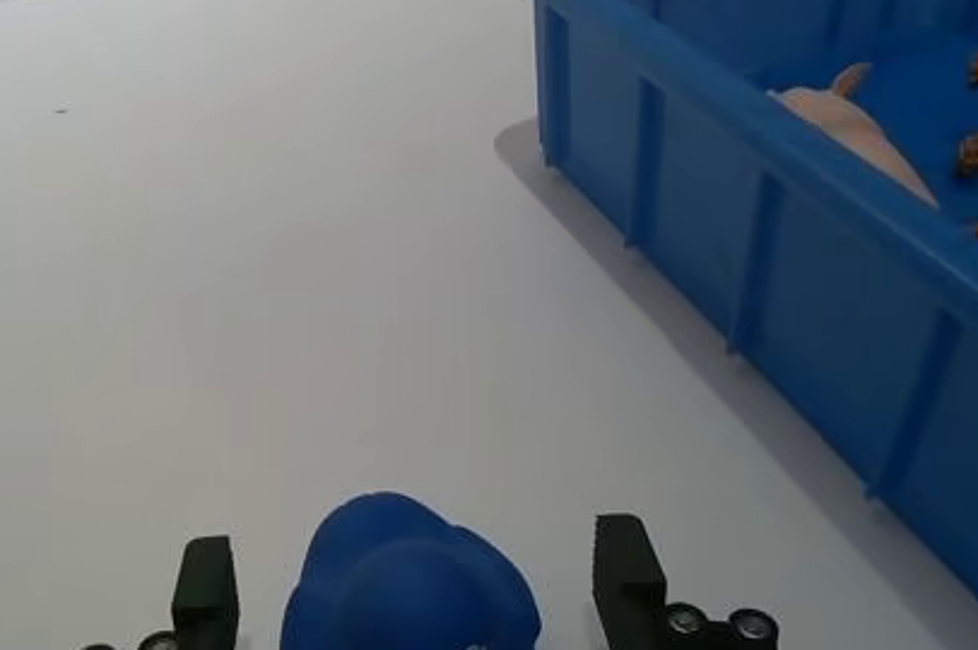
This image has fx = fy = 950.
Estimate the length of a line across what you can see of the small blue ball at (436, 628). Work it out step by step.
Actual size ≈ 4.5 cm
Edge pixels: (283, 628), (540, 628)
Size in the image = 540 − 283 = 257 px
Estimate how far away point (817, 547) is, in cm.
19.0
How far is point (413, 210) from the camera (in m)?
0.285
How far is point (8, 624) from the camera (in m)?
0.187
